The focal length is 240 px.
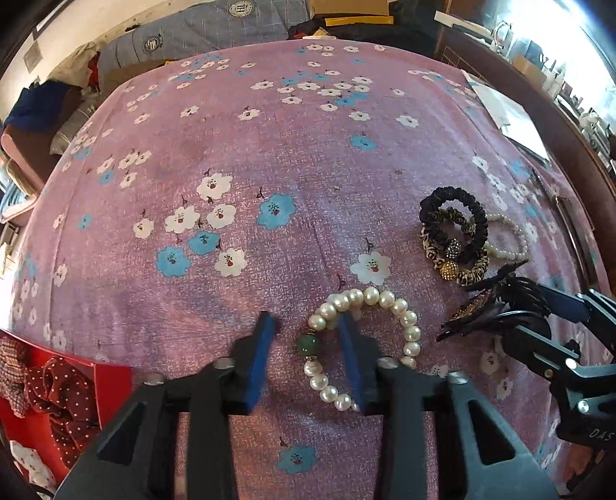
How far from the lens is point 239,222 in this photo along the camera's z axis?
0.493 feet

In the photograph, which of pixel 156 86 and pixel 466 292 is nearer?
pixel 466 292

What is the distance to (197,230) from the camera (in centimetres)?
14.7

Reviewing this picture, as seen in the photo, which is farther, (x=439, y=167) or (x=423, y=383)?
(x=439, y=167)

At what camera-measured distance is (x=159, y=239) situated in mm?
144

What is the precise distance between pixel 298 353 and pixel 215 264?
7.2 centimetres

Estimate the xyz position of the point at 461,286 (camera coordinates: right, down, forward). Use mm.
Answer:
(105, 20, 135)

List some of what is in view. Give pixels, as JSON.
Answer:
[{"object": "red tray", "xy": [112, 389]}]

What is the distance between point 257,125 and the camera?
19.3cm

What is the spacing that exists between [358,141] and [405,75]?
22.1 cm

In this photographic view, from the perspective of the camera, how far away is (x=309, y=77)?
23.9cm

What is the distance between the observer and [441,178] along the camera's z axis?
0.568 ft

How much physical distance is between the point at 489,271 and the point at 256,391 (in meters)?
0.175

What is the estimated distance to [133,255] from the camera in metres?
0.139

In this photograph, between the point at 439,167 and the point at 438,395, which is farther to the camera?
the point at 439,167

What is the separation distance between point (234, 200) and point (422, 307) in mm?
143

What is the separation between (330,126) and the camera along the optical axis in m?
0.193

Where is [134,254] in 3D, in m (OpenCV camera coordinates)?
(-0.125, -0.002, 0.139)
